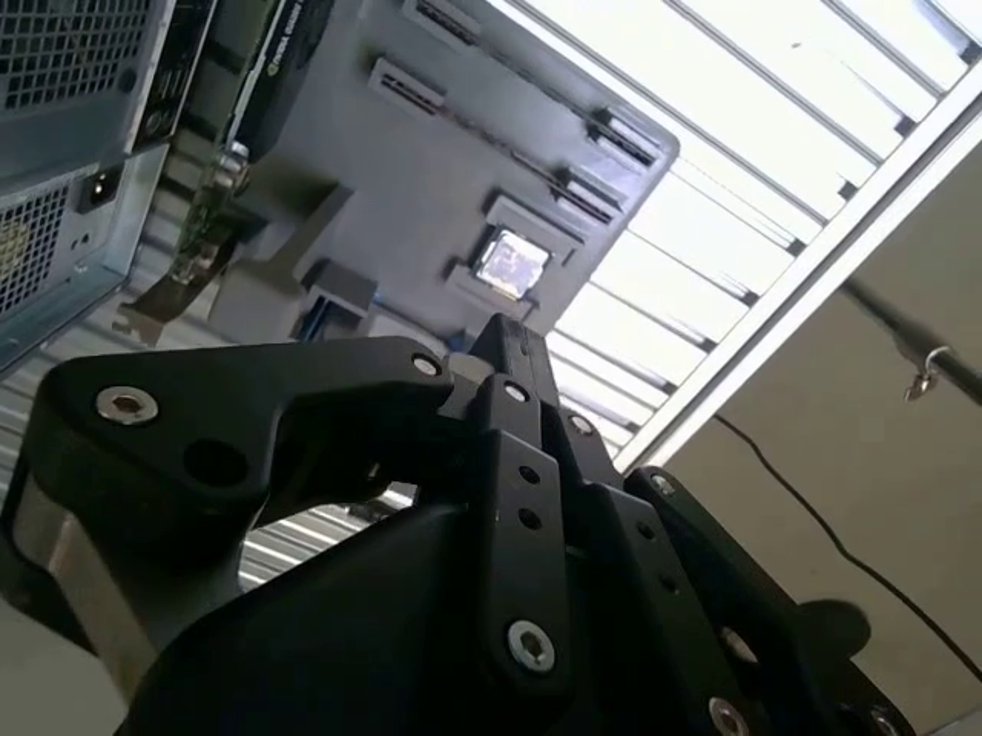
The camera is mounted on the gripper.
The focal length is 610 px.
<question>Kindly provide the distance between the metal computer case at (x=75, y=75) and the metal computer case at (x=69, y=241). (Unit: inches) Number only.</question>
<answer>4.7</answer>
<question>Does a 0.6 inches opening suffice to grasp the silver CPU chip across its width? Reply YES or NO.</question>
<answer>NO</answer>
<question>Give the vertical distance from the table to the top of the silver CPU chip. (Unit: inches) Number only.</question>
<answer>0.8</answer>
